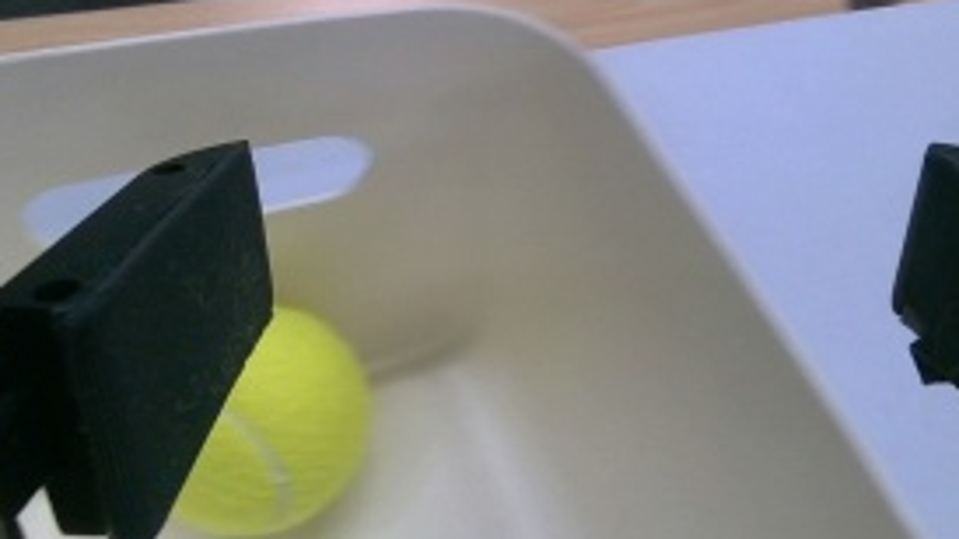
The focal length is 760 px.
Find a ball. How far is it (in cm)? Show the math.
Location: (274, 421)
Edge pixels: (243, 537), (341, 340)
Apparent span = √((341 − 243)² + (537 − 340)²) = 220 px
Physical span ≈ 6.1 cm
Distance = focal length × physical span ÷ apparent span = 760 × 6.1 ÷ 220 = 21.1 cm
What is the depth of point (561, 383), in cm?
23.7
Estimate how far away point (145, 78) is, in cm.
16.7
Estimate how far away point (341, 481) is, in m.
0.223
